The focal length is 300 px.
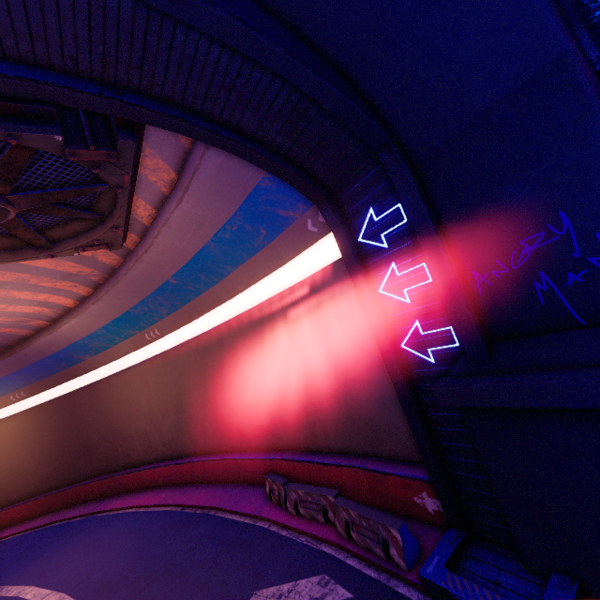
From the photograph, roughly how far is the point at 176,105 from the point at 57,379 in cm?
2365

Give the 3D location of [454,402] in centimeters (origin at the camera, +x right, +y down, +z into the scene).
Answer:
(305, 203, 594)

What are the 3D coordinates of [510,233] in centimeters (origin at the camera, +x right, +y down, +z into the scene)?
(362, -114, 516)

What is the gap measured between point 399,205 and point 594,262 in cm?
338

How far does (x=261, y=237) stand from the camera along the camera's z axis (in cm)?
1033

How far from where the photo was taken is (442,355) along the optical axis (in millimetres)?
6598

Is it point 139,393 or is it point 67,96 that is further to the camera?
point 139,393

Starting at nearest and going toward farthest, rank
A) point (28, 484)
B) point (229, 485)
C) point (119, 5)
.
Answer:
1. point (119, 5)
2. point (229, 485)
3. point (28, 484)

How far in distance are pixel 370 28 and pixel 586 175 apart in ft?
13.3

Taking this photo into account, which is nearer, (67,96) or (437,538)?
(67,96)

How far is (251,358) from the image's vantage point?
13.6 meters

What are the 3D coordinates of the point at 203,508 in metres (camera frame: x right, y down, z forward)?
(-4.44, 9.63, 13.85)

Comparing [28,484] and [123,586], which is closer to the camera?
[123,586]

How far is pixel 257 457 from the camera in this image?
13641 millimetres

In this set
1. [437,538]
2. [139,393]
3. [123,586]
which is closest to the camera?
[437,538]

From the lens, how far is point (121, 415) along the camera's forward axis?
2030 cm

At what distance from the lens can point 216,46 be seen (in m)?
5.00

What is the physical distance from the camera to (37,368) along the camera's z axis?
2116cm

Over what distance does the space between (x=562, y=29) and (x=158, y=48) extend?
5936 millimetres

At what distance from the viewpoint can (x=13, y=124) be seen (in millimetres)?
4922

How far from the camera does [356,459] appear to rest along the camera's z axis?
10.1 meters

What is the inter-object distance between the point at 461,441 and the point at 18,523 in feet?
104

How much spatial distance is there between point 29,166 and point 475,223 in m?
9.22
